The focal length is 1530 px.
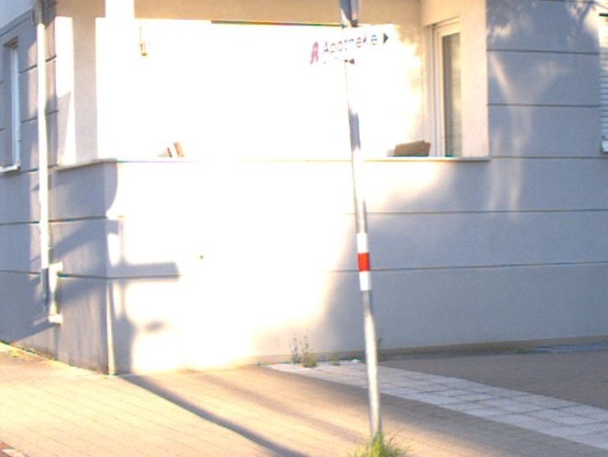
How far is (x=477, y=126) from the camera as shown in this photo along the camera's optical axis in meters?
15.2

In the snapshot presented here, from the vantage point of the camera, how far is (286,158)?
545 inches

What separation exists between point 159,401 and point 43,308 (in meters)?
4.56

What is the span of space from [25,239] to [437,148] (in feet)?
14.8

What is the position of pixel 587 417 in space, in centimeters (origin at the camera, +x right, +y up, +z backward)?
(190, -120, -1028)

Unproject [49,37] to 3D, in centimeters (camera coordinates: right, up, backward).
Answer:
(-248, 177, -1491)

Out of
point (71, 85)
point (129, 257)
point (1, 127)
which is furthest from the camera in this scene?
point (1, 127)

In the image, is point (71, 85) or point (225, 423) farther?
point (71, 85)

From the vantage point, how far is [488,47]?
49.3 ft

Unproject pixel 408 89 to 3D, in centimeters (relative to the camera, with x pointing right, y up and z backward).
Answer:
(110, 139, -1615)

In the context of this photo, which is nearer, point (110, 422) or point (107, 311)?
point (110, 422)

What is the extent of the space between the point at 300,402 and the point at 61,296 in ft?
13.4

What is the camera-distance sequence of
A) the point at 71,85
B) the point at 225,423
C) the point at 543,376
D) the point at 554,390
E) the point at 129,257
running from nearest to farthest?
1. the point at 225,423
2. the point at 554,390
3. the point at 543,376
4. the point at 129,257
5. the point at 71,85

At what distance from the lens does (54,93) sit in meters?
15.0

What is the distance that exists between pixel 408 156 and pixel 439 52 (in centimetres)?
212

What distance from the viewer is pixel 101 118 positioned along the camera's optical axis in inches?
584

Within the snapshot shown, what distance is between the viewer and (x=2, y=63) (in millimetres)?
17325

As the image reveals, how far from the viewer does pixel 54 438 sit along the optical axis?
32.5 ft

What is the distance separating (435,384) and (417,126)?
4.71 meters

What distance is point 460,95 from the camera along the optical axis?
16277mm

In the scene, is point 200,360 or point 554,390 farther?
point 200,360

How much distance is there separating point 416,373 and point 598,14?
474 cm

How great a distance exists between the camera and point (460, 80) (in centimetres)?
1629
